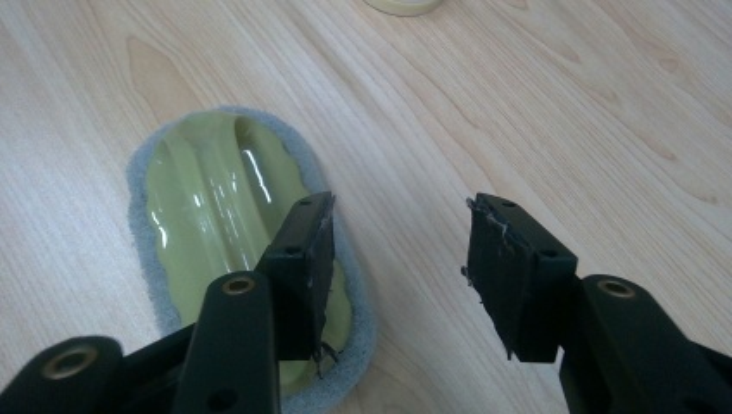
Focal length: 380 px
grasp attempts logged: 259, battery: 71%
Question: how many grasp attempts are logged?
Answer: 259 grasp attempts

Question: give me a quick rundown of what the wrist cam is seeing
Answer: A green plastic-topped piece with a grey-blue spongy base is lying on a light wood-grain surface, partly behind the left jaw. The two black gripper jaws are open and look worn on their inner faces. Part of a pale round object shows at the top edge.

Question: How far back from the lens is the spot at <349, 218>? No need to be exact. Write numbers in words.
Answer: Nineteen centimetres.

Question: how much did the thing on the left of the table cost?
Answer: Can't tell its price from a photo.

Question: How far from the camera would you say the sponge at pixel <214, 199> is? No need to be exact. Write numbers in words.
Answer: Thirteen centimetres.

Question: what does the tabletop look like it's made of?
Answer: Light wood or wood-look laminate

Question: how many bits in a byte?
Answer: 8 bits

